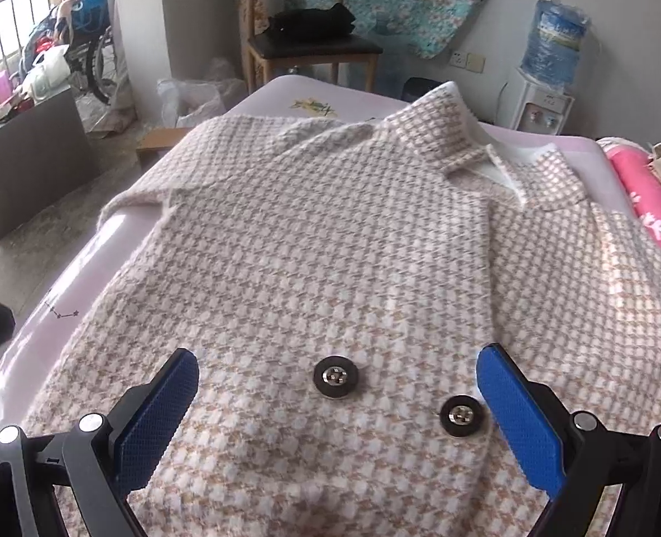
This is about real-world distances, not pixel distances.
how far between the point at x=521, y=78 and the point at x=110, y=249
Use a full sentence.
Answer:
The point at x=110, y=249 lies at a distance from the point at x=521, y=78 of about 161.4 cm.
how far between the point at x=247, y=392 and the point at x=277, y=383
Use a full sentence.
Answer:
The point at x=277, y=383 lies at a distance from the point at x=247, y=392 of about 1.9 cm.
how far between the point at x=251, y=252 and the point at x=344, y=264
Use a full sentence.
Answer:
The point at x=344, y=264 lies at a distance from the point at x=251, y=252 of about 7.3 cm.
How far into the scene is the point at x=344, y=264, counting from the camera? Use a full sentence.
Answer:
Looking through the camera, the point at x=344, y=264 is about 26.7 cm away.
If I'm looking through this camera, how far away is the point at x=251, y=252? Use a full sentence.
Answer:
Relative to the camera, the point at x=251, y=252 sits at a depth of 26.7 cm.
